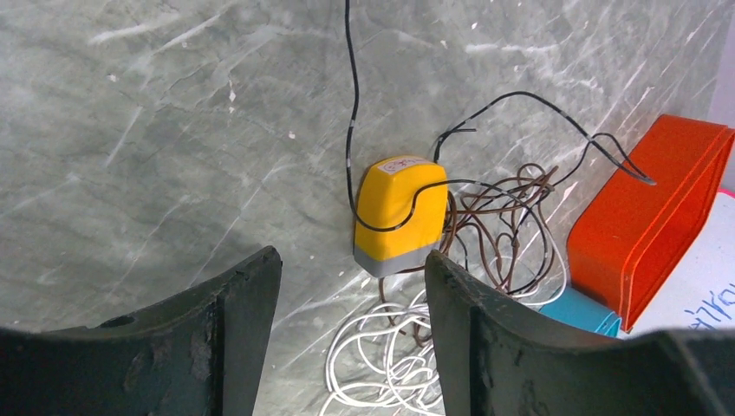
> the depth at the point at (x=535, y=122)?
9.6 in
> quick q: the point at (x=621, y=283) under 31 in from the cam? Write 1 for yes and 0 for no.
1
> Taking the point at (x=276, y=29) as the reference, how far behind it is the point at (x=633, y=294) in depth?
13.2 in
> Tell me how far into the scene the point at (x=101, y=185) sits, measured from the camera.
4.4 in
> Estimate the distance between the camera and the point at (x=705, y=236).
21.3 in
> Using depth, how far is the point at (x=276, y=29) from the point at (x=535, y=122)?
7.2 in
